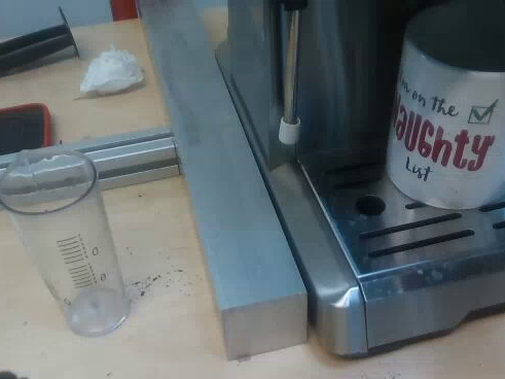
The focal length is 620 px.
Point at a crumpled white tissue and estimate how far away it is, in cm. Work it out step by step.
Pixel: (111, 73)
Edges: (82, 75), (140, 66)
Apparent size = sqrt((140 - 82)**2 + (75 - 66)**2) = 59 px
Real size ~ 5.2 cm
Distance from the camera = focal length * real size / apparent size = 620 * 5.2 / 59 = 54.6 cm
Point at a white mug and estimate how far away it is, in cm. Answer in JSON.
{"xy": [469, 129], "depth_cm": 33.3}
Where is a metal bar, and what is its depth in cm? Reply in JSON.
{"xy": [222, 197], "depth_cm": 40.6}
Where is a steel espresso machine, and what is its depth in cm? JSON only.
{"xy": [334, 93], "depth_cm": 38.7}
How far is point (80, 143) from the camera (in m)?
0.48
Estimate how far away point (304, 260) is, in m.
0.36
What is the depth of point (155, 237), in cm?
45.1
